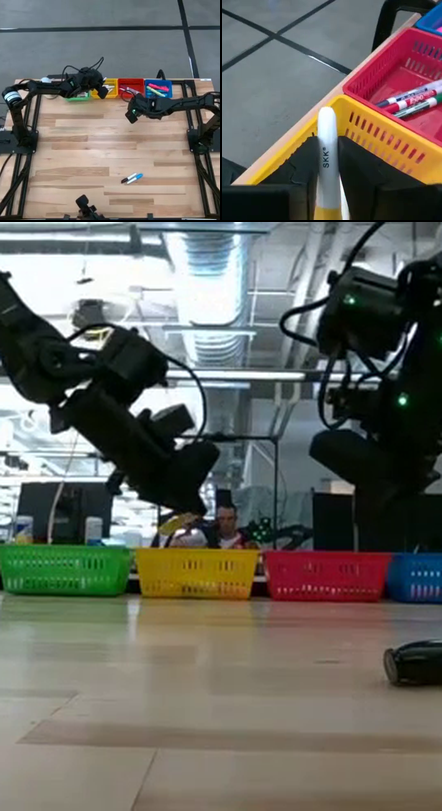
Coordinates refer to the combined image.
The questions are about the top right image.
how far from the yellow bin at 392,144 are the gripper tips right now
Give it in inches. 3.8 in
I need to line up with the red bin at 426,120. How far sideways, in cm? 12.9 cm right
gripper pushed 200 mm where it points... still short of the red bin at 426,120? No
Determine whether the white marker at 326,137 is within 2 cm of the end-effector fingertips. Yes
